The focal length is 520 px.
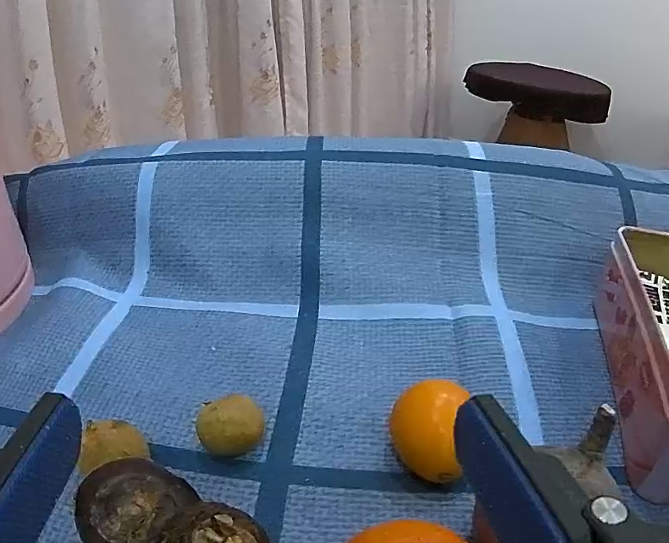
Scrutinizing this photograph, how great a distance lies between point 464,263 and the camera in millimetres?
297

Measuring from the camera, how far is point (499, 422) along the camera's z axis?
0.100 metres

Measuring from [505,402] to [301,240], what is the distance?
0.146 metres

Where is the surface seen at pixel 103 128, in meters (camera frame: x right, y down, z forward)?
(-0.479, -0.301, 0.990)

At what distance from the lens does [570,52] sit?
215.5cm

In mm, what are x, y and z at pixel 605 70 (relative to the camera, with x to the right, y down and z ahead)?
(1319, -927, 2113)

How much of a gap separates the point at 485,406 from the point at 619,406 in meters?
0.151

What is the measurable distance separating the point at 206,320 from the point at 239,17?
1.146 metres

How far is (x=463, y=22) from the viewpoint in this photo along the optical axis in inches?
91.37

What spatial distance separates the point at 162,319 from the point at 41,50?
2.606 feet

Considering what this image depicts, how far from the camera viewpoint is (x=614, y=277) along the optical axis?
25.3cm

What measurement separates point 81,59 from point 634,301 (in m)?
1.031

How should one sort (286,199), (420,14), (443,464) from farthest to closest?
(420,14), (286,199), (443,464)

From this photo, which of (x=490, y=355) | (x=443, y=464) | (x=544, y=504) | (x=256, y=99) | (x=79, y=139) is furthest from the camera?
(x=256, y=99)

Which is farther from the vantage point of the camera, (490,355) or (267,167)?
(267,167)

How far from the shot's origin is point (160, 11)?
3.274ft

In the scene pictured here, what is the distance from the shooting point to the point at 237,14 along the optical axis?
118.2 centimetres

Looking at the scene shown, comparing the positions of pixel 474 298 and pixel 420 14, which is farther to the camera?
pixel 420 14

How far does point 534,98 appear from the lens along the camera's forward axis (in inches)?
70.65

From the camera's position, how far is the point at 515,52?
2.286 meters

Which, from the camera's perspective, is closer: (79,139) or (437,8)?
(79,139)

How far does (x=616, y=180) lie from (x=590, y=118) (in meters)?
1.801

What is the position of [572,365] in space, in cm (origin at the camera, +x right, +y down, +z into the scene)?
(12.0, 4.7, 23.9)
